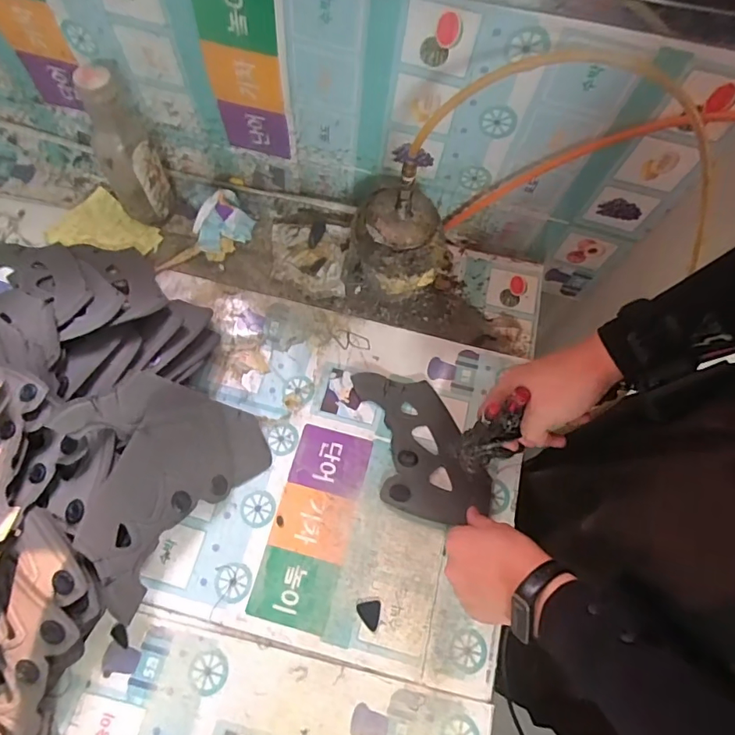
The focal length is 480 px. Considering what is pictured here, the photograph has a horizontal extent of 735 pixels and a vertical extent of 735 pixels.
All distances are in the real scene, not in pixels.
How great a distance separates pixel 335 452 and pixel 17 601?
33.9cm

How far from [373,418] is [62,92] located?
60.5 centimetres

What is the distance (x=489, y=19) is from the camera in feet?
1.427

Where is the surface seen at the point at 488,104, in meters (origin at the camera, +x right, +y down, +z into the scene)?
(0.128, -0.277, 0.510)

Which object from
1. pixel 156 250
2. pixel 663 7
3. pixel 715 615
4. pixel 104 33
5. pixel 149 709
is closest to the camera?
pixel 715 615

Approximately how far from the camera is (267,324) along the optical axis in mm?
643

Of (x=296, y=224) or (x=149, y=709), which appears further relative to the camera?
(x=296, y=224)

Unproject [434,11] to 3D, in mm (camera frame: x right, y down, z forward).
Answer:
(62, -326, 442)

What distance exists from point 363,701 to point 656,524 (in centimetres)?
33.6

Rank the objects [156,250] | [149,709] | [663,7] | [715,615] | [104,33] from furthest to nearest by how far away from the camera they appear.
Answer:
1. [156,250]
2. [104,33]
3. [149,709]
4. [663,7]
5. [715,615]

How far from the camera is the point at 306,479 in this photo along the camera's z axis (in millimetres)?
568

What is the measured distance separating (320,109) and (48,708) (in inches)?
27.41

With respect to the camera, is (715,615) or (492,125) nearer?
(715,615)

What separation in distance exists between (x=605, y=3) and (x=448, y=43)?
136 mm

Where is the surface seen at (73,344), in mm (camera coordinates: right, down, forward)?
(-328, -26, 540)

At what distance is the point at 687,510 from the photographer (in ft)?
1.155

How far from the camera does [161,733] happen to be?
1.554ft

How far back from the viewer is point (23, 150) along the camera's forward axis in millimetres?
748

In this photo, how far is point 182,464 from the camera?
0.523 meters

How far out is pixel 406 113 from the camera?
54.2cm

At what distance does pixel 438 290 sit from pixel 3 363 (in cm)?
52.6

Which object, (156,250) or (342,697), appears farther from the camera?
(156,250)

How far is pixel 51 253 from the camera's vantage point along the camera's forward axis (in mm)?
668
